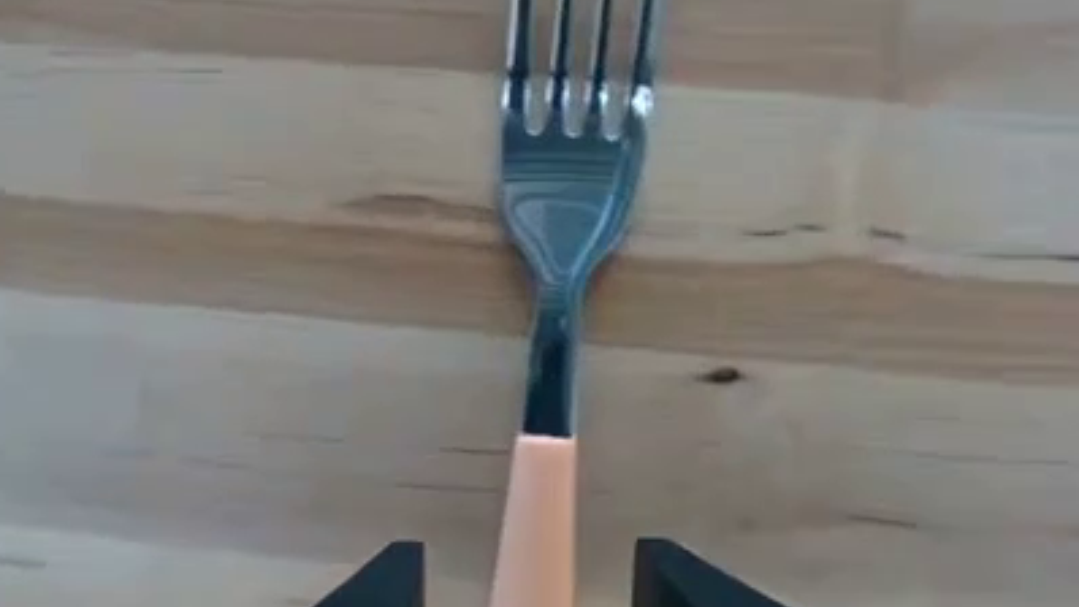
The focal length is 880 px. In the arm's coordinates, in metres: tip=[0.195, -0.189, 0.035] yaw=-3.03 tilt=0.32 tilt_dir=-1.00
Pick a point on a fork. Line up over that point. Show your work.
Fork: pixel (527, 478)
Where the gripper would land: (552, 512)
Offset right in the image ≈ -0.004 m
Offset up in the image ≈ 0.007 m
Image right, in the arm's axes = (cos(yaw), sin(yaw)) = (cos(-3.03), sin(-3.03)) = (-0.994, -0.111)
Image up, in the arm's axes = (-sin(yaw), cos(yaw)) = (0.111, -0.994)
Move = offset right × image right + offset up × image up = -0.004 × (-0.994, -0.111) + 0.007 × (0.111, -0.994) = (0.005, -0.007) m
Target = tip + move = (0.195, -0.189) + (0.005, -0.007) = (0.200, -0.196) m
Length of the move = √(0.005² + (-0.007)²) = 0.009 m
Lined up already (within 0.02 m)? 0.009 < 0.02, so yes
